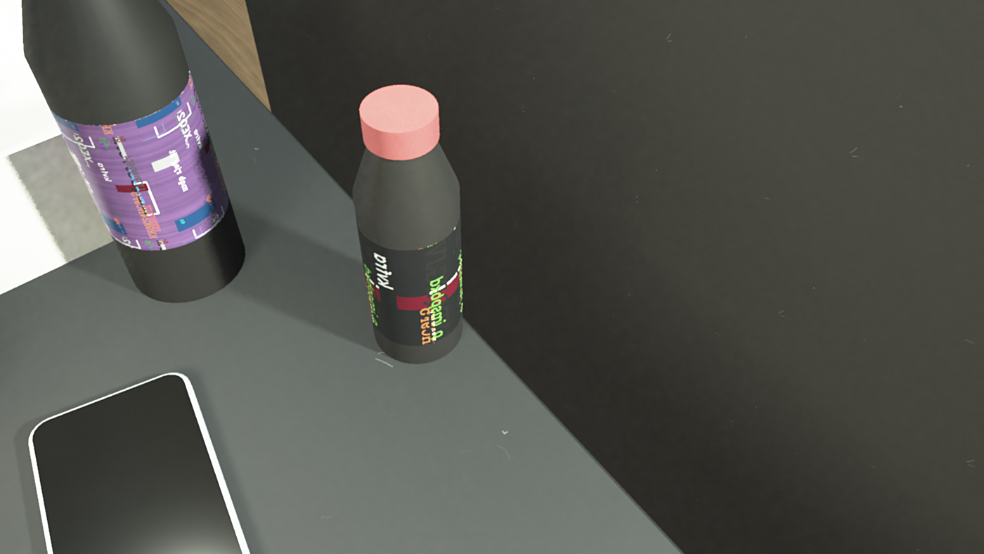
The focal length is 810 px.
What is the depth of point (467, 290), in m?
1.126
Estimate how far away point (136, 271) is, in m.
0.406
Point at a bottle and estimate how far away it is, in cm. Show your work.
Position in the image: (409, 226)
Edges: (357, 226), (460, 222)
Apparent size = √((460 - 357)² + (226 - 222)²) = 103 px
True size ≈ 4.3 cm
Distance = focal length · true size / apparent size = 810 · 4.3 / 103 = 33.8 cm
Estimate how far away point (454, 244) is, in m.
0.350
